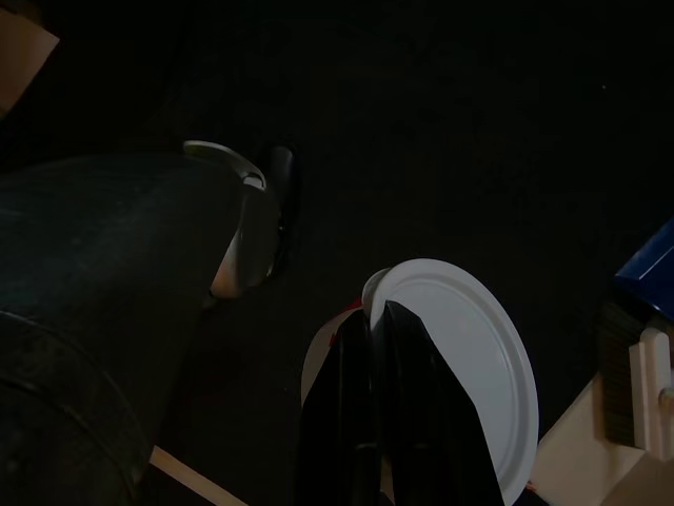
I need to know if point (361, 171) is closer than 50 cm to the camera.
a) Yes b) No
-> b
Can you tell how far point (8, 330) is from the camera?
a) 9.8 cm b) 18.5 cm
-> a
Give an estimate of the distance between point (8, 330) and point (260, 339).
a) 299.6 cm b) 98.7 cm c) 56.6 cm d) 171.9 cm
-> c
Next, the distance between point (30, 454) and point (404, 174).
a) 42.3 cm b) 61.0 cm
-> b
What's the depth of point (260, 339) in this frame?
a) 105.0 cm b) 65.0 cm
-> b
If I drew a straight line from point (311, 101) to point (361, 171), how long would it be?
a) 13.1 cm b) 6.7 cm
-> a
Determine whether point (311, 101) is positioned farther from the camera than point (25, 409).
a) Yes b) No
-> a
